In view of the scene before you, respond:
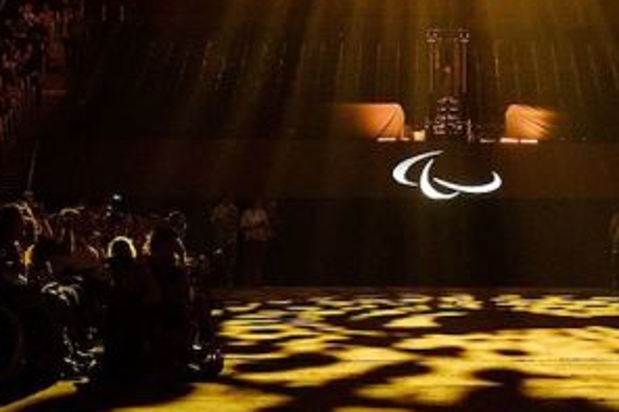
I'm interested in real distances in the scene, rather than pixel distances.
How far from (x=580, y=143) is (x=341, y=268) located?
4.13m

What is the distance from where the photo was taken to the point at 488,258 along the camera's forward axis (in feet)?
84.8

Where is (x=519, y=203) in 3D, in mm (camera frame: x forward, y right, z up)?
(26110, 3022, 25)

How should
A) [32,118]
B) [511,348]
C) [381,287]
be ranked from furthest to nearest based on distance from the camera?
[32,118] > [381,287] > [511,348]

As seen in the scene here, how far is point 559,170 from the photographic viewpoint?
26.5 meters

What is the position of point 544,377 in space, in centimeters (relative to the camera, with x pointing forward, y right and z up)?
(1312, 169, -124)

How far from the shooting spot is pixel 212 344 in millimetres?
13991

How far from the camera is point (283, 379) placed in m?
13.2

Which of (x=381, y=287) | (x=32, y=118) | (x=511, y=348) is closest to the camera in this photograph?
(x=511, y=348)

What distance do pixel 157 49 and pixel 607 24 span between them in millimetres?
8419

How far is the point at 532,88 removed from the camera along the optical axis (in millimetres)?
32361

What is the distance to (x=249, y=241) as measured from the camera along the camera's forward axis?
25.8 metres

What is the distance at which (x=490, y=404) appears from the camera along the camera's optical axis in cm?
1168

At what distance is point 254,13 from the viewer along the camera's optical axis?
34.5 m

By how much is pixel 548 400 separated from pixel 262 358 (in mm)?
3503

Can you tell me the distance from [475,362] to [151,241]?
274 centimetres

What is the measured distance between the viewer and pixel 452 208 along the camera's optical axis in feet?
85.5

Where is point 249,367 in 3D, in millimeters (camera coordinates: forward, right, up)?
(14131, -453, -1233)

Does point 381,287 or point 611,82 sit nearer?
point 381,287

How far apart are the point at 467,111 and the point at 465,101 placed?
29cm

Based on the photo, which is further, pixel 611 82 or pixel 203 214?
pixel 611 82

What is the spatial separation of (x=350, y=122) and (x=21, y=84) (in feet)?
21.4
